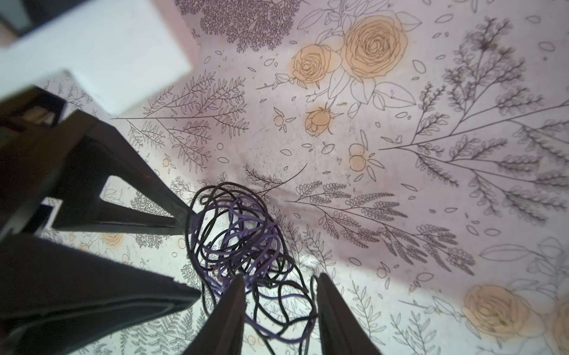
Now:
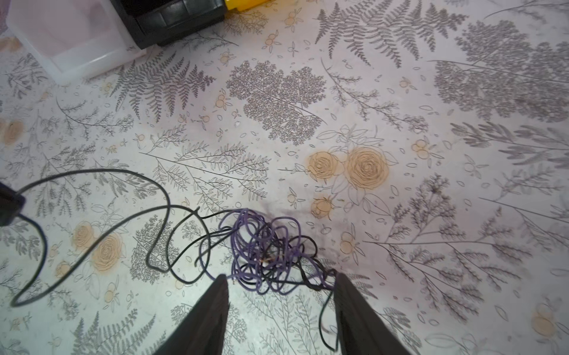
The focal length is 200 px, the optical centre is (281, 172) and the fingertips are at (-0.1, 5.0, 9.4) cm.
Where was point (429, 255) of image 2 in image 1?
[481, 144]
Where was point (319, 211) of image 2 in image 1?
[315, 127]
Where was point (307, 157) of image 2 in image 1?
[289, 60]
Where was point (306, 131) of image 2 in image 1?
[282, 25]
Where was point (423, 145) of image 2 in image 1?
out of view
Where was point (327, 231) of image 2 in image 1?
[330, 149]
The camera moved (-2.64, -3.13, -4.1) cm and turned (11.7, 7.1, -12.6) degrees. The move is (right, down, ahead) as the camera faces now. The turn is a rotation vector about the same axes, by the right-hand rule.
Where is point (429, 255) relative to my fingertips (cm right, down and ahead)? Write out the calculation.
In image 1: (481, 144)
Lens distortion: small, but non-square pixels can throw off triangulation
Estimated depth ≈ 16.4 cm
Right of the camera ≈ 12.2 cm
Down from the camera ≈ 6.4 cm
From the fingertips = (right, down, depth) - fingertips = (12.2, 6.4, 16.4) - (-0.1, 5.0, 9.4) = (12.3, 1.4, 7.0) cm
Between the fingers? no
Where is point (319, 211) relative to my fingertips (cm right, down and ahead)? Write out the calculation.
In image 1: (315, 127)
Lens distortion: small, but non-square pixels can throw off triangulation
Estimated depth ≈ 18.9 cm
Right of the camera ≈ 3.6 cm
Down from the camera ≈ 3.5 cm
From the fingertips = (right, down, depth) - fingertips = (3.6, 3.5, 18.9) - (-0.1, 5.0, 9.4) = (3.7, -1.5, 9.5) cm
Between the fingers? no
